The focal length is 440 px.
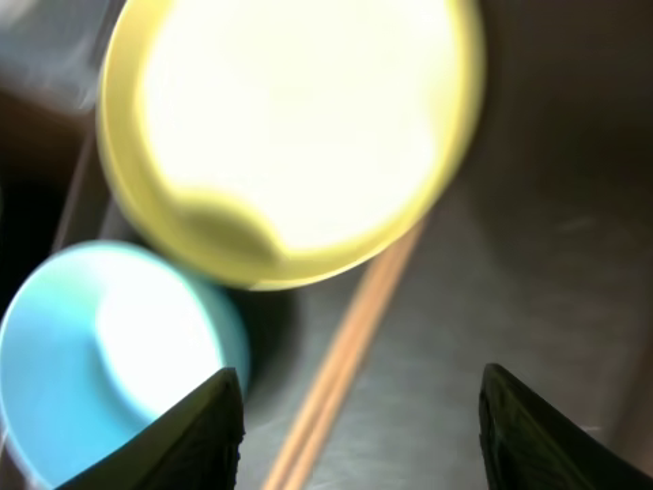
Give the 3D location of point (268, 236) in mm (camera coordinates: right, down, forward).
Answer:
(-29, -4, 228)

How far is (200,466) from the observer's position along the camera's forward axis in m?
0.07

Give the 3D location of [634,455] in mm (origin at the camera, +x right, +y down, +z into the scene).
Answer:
(134, 92, 183)

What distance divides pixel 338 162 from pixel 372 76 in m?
0.04

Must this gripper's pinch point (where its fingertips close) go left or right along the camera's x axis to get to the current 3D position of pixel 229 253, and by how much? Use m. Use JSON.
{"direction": "left", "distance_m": 0.055}

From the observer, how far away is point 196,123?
24.1 centimetres

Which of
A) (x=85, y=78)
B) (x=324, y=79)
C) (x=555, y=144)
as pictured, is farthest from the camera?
(x=85, y=78)

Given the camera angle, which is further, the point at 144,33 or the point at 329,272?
the point at 144,33

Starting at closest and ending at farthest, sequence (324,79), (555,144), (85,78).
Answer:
(555,144) < (324,79) < (85,78)

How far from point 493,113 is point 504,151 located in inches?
0.73

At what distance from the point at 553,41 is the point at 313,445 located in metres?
0.22

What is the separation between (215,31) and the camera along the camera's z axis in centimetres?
23.5

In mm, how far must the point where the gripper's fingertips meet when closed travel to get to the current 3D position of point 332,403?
129

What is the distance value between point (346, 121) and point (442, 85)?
0.05 metres

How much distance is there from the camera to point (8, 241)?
0.24 meters

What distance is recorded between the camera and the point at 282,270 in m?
0.22

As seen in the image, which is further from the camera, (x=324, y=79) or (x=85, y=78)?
(x=85, y=78)

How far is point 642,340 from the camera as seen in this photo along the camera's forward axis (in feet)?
0.60

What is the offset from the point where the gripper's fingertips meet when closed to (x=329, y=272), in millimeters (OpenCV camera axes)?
(-4, -21, 111)

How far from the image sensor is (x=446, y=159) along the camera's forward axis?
19.7 cm

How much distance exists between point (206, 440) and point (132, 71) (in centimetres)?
21.9

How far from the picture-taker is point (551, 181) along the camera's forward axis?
19.3cm

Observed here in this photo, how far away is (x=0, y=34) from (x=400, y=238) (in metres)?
0.27

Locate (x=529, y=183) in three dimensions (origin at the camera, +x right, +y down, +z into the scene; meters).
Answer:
(0.093, -0.028, 0.195)

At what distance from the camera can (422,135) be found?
7.96 inches

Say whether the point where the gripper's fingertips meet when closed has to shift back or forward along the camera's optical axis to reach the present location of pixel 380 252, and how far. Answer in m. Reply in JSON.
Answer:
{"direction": "forward", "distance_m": 0.119}

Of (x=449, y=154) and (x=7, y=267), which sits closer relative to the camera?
(x=449, y=154)
